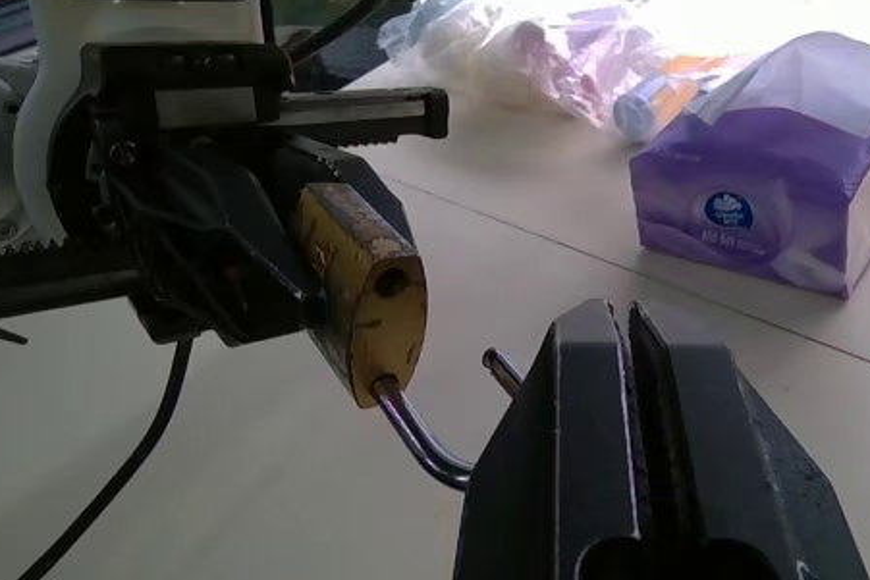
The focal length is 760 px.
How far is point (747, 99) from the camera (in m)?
0.38
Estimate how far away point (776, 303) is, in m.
0.38
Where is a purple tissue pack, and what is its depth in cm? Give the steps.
Pixel: (764, 191)
Opposite edges: (770, 106), (777, 279)
Size in pixels = sqrt((777 - 770)^2 + (279 - 106)^2) = 173 px
Physical size ≈ 8.8 cm
Distance from the camera = focal length * physical size / size in pixels = 760 * 8.8 / 173 = 38.7 cm
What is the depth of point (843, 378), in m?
0.34
